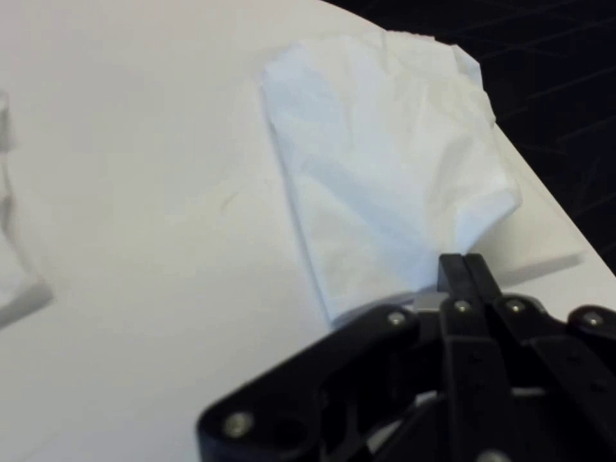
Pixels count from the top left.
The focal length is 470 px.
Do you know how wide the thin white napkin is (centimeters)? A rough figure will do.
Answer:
My estimate is 9 cm.
